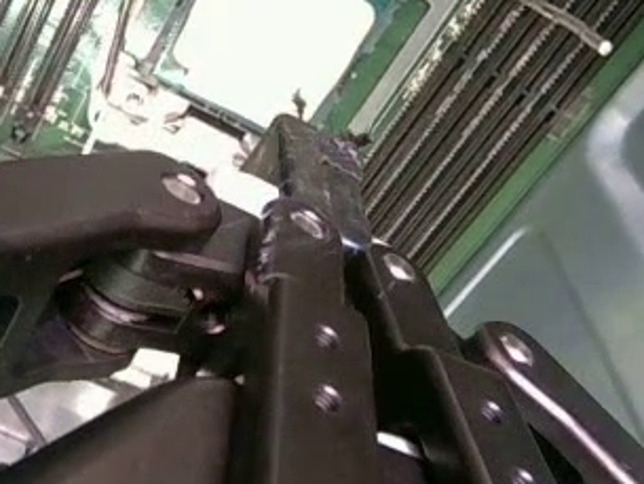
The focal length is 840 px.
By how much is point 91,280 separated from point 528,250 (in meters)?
0.164

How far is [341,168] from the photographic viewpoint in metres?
0.158

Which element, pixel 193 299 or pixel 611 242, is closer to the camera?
pixel 193 299

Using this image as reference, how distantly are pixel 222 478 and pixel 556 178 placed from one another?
0.191 meters

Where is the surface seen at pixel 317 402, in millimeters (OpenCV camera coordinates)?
(-1, 16, 84)

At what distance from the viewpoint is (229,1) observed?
0.210 metres

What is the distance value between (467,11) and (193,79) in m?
0.074

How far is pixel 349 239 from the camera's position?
13.9cm

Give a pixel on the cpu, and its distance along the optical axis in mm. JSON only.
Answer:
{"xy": [277, 28], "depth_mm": 214}

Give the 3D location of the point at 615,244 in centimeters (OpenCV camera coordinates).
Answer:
(7.1, 0.0, 21.2)

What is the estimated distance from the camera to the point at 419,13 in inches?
8.69

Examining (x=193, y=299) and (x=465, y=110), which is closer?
(x=193, y=299)

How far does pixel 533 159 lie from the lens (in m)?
0.247

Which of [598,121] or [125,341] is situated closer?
[125,341]

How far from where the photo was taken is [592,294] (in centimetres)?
21.2

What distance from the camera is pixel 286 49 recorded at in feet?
0.713

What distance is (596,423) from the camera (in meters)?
0.117
